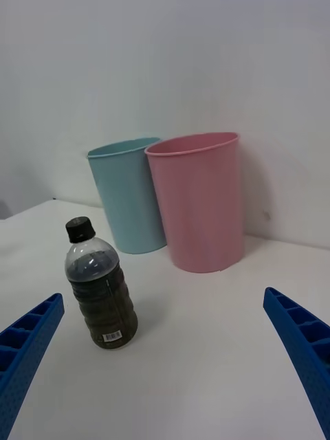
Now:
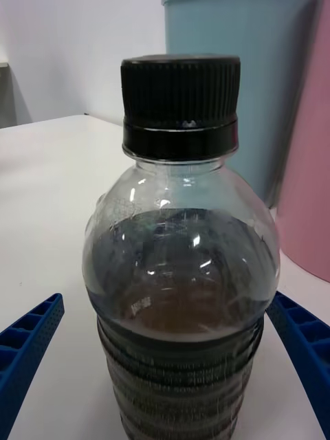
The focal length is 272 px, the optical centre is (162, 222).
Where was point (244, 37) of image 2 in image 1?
[122, 171]
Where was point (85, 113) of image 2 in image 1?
[53, 198]
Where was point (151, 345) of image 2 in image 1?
[85, 286]
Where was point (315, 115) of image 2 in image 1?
[158, 199]
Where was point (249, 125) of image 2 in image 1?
[139, 204]
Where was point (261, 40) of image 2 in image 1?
[130, 170]
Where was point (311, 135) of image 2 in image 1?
[160, 207]
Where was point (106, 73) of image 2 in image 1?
[64, 171]
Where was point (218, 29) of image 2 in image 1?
[111, 169]
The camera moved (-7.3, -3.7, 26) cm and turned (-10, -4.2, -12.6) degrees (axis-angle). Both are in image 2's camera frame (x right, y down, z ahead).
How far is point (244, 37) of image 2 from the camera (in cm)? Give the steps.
In image 1: (122, 171)
Lens distortion: small
With the camera's turn undone = (122, 171) rotated by (10, 4.2, 12.6) degrees = (158, 115)
Parallax in x = 158 - 244 = -86 px
Pixels from centre = 158 - 162 = -4 px
Depth = (focal length * move right - pixels from centre * move ahead) / parallax = (272 * (-7.3) - (-4) * 26) / (-86) = (-1985.6 - (-104)) / (-86) = -1881.6 / (-86) = 21.9 cm
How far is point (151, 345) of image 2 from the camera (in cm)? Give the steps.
In image 1: (85, 286)
Lens distortion: small
With the camera's turn undone = (85, 286) rotated by (10, 4.2, 12.6) degrees = (101, 222)
Parallax in y = 222 - 345 = -123 px
Pixels from centre = 222 - 222 = 0 px
Depth = (focal length * move down - pixels from centre * move ahead) / parallax = (272 * (-3.7) - 0 * 26) / (-123) = (-1006.4 - 0) / (-123) = -1006.4 / (-123) = 8.2 cm
